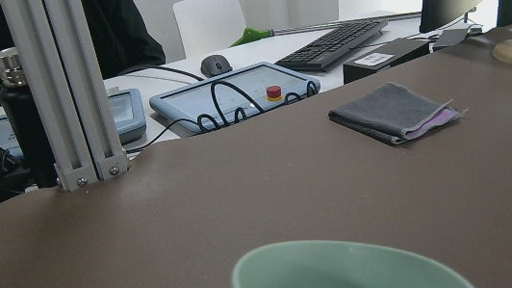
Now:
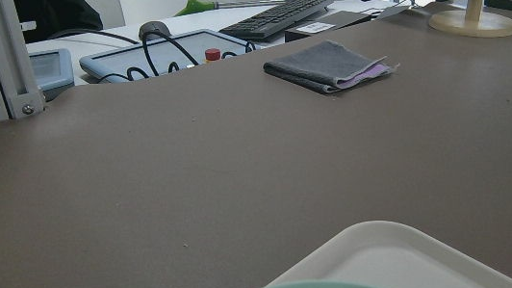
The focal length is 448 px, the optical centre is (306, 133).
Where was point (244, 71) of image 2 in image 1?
[310, 119]
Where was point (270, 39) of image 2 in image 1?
[328, 69]
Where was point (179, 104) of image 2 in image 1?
[251, 160]
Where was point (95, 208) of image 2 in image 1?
[185, 282]
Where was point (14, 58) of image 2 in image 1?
[102, 124]
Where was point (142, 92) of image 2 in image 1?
[215, 147]
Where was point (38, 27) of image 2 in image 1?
[110, 65]
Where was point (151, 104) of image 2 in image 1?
[225, 160]
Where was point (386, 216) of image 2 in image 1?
out of view
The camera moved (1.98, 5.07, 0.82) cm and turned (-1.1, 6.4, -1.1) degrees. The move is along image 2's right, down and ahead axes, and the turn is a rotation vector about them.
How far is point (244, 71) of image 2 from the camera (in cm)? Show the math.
Match in image 1: (310, 119)
Lens distortion: small
Corrected for the turn = (310, 119) rotated by (1.1, -6.4, 1.1) degrees = (260, 110)
Parallax in y = 110 - 71 = 39 px
Pixels from centre = 110 - 133 = -23 px
Depth = (focal length * move down - pixels from centre * move ahead) / parallax = (448 * 5.07 - (-23) * 0.82) / 39 = (2271.36 - (-18.86)) / 39 = 2290.22 / 39 = 58.7 cm
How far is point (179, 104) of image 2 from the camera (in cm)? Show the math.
Match in image 1: (251, 160)
Lens distortion: small
Corrected for the turn = (251, 160) rotated by (1.1, -6.4, 1.1) degrees = (199, 150)
Parallax in y = 150 - 104 = 46 px
Pixels from centre = 150 - 133 = 17 px
Depth = (focal length * move down - pixels from centre * move ahead) / parallax = (448 * 5.07 - 17 * 0.82) / 46 = (2271.36 - 13.94) / 46 = 2257.42 / 46 = 49.1 cm
